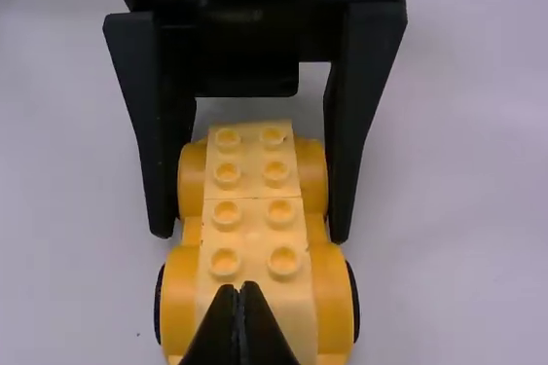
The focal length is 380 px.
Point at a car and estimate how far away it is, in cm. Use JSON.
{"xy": [252, 219], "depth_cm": 11.6}
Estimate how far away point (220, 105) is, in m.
0.211
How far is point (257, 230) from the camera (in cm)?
11.4
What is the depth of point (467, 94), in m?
0.207
